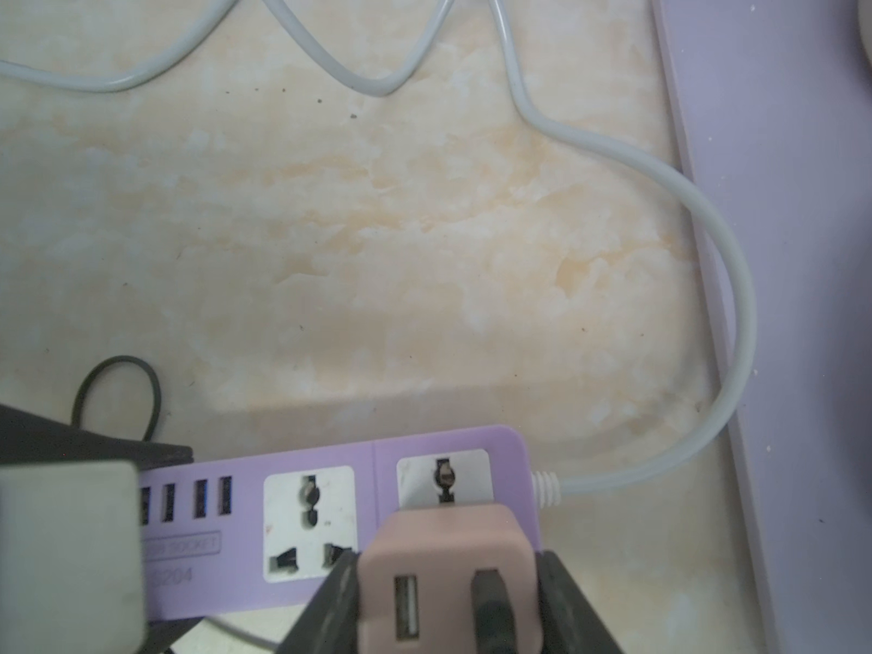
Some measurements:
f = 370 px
1. Would the power strip at (251, 523) survive a crop that discards everything to the right of the gripper?
Yes
2. If this picture were projected onto a translucent screen, which side would the pale purple tray at (843, 194) be on for someone watching from behind it: left or right?
Left
3. From which side should air be blown at the power strip at (251, 523) to move it toward the photo's middle, right or left?
Left
